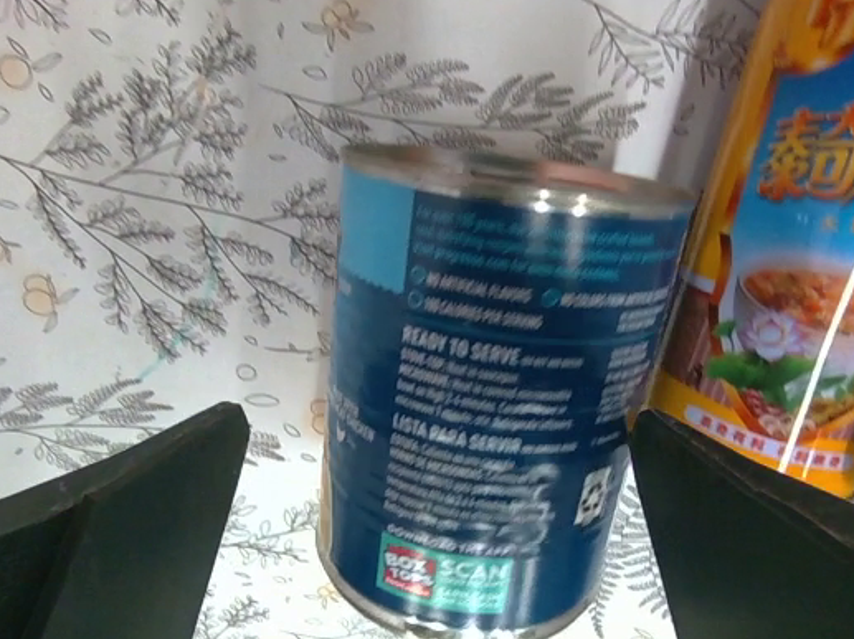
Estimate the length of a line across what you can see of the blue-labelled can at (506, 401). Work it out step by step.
True size: about 6.9 cm
Edge pixels: (329, 383), (626, 414)
Size in pixels = sqrt((626 - 329)^2 + (414 - 383)^2) = 299 px
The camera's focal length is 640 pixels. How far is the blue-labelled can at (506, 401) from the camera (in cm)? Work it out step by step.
Depth = focal length * true size / size in pixels = 640 * 6.9 / 299 = 14.8 cm
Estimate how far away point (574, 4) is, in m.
0.184
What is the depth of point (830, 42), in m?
0.143
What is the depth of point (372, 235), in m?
0.131
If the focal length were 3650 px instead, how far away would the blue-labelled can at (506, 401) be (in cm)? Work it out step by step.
Depth = focal length * true size / size in pixels = 3650 * 6.9 / 299 = 84.2 cm
